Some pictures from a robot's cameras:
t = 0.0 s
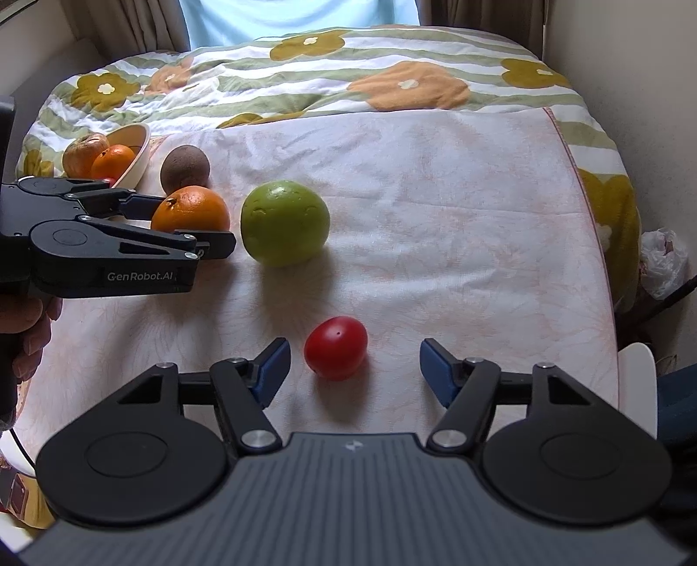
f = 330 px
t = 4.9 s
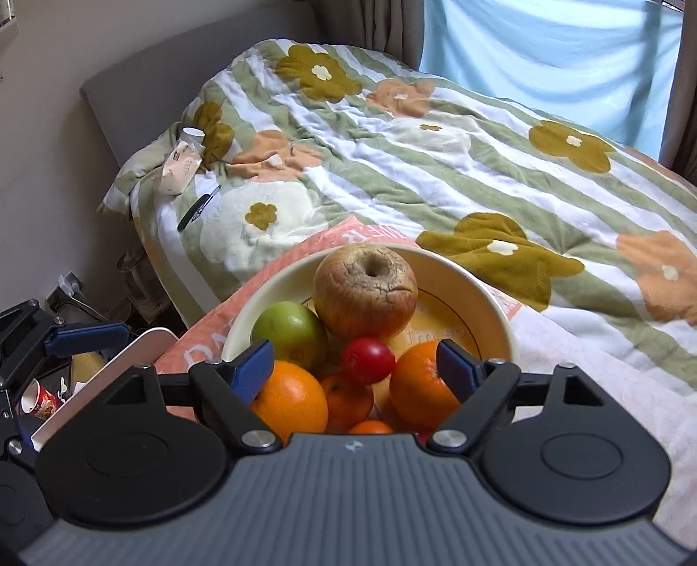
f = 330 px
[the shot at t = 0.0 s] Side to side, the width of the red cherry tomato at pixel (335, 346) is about 3.5 centimetres.
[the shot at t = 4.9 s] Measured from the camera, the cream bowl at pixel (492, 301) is 21.3 centimetres away.
